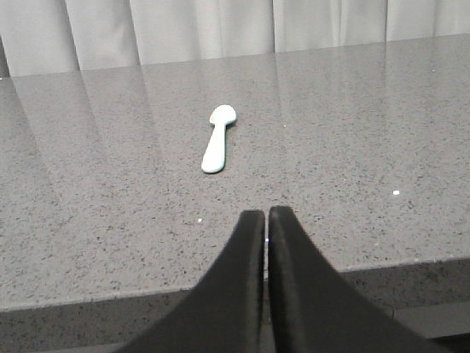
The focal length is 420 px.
### What distance lies between the spoon at column 224, row 115 and the tips of the gripper?
Options: 689 millimetres | 402 millimetres
402 millimetres

